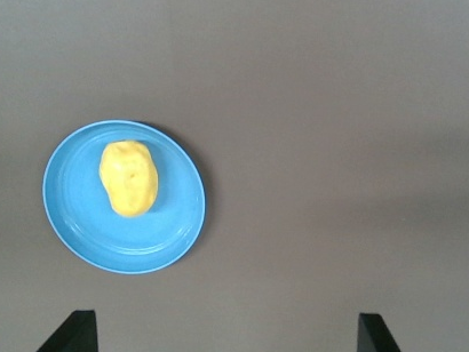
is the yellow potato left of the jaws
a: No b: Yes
b
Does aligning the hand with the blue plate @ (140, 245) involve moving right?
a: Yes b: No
b
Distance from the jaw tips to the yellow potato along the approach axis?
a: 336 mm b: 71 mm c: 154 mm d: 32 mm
a
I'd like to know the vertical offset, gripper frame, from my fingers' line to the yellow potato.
11 mm up
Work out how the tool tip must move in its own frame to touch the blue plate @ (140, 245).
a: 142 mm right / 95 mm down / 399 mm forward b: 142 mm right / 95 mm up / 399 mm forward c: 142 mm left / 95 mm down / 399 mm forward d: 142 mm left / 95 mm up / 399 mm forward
c
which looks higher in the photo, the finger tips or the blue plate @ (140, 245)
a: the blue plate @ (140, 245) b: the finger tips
a
